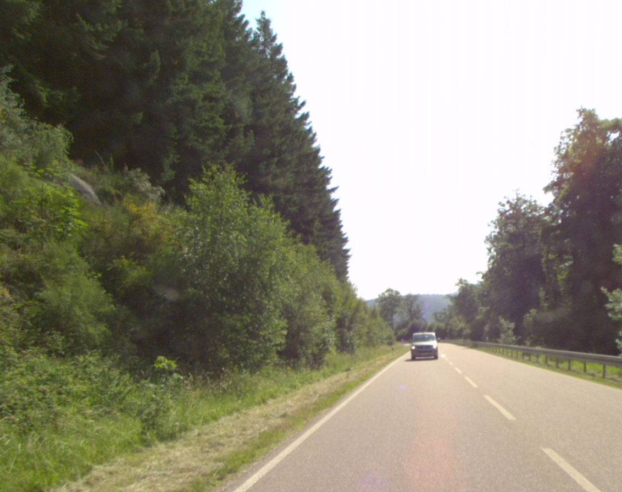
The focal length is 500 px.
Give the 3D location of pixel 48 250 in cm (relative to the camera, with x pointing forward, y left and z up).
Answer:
(1332, 579, -27)

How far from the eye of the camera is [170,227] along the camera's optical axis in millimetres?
15324

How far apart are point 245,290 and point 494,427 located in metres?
8.94

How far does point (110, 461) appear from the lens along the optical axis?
695 cm

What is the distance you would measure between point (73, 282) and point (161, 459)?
5.74 meters

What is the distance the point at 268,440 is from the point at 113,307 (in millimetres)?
8315

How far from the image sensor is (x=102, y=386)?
34.2ft

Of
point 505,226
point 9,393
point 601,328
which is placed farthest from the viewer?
point 505,226

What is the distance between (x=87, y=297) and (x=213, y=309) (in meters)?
3.33

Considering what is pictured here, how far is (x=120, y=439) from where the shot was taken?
832 centimetres

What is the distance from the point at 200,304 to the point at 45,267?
12.0 ft

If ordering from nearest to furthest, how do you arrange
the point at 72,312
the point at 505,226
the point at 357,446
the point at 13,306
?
the point at 357,446, the point at 72,312, the point at 13,306, the point at 505,226

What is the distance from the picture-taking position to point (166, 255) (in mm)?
16511

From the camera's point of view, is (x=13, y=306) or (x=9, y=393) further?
(x=13, y=306)

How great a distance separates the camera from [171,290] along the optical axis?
16088 mm

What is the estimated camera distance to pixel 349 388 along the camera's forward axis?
15.9 m

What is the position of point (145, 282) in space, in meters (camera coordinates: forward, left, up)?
(15.57, 4.43, -1.16)

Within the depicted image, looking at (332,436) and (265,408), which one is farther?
(265,408)

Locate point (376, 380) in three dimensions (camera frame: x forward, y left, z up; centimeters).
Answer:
(1906, -263, -522)

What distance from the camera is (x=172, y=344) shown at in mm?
15317

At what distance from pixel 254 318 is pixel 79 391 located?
5.64m

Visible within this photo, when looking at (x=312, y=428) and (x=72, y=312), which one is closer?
(x=312, y=428)

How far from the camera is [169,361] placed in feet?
46.7
